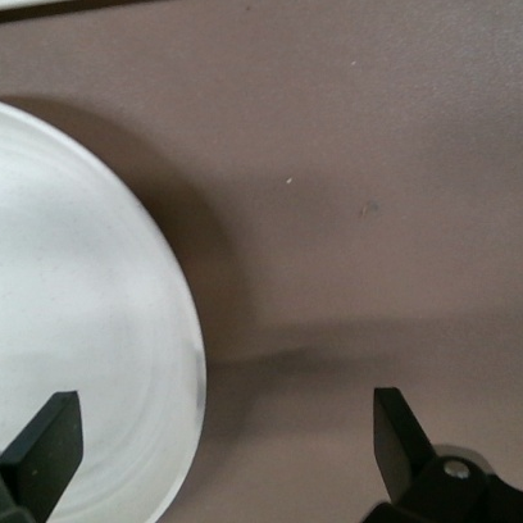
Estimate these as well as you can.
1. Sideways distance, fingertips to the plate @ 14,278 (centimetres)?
Left 8.9 cm
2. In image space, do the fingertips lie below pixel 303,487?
No
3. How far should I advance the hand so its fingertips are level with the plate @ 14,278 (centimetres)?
4.2 cm
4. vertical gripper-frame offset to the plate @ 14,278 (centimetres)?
Up 3.0 cm
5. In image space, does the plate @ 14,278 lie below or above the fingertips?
Above
